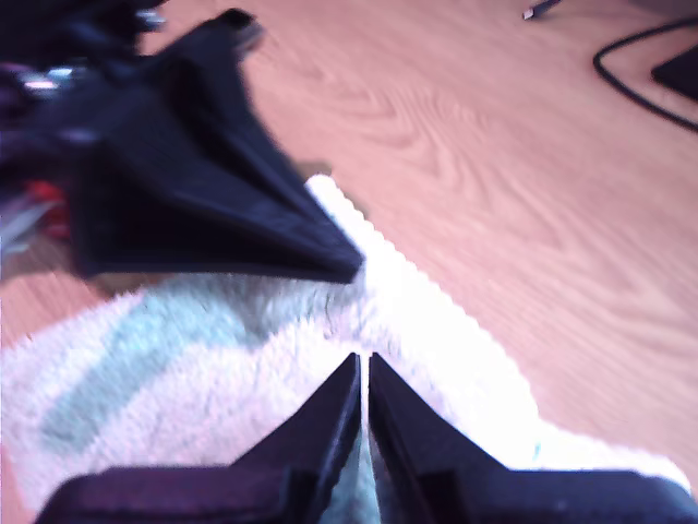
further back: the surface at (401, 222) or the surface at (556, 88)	the surface at (556, 88)
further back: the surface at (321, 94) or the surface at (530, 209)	the surface at (321, 94)
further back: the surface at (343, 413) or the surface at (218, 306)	the surface at (218, 306)
